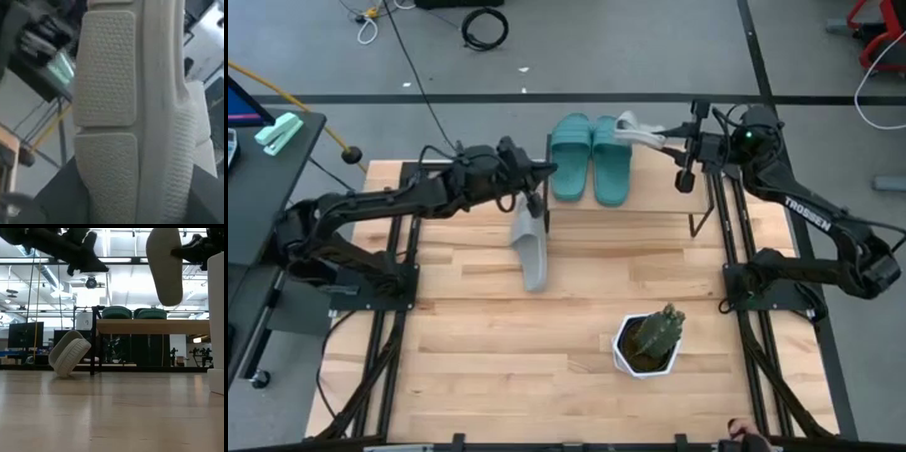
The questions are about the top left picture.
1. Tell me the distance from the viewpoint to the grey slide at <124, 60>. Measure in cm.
8 centimetres.
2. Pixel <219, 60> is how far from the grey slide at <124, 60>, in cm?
559 centimetres.
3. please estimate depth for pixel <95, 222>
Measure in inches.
3 inches.
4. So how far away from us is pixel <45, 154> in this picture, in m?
3.44 metres.
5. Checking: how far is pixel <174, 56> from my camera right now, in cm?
8 centimetres.
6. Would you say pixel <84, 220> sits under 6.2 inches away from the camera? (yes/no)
Yes.
